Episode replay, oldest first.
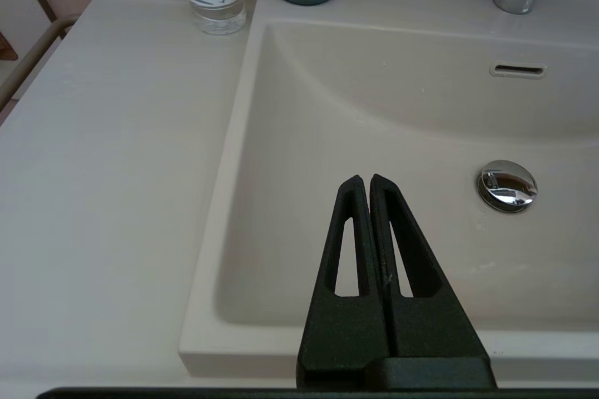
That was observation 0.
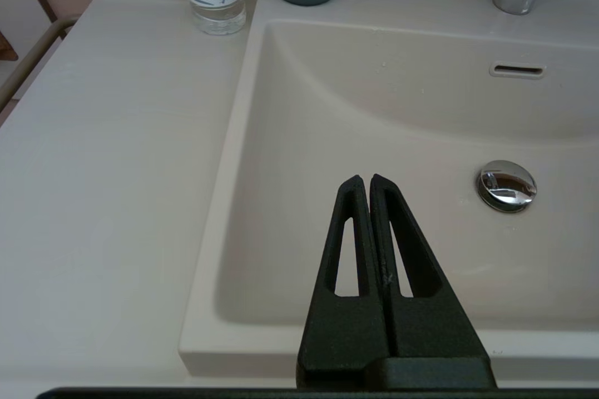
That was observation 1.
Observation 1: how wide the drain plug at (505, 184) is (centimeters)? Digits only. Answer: 6.9
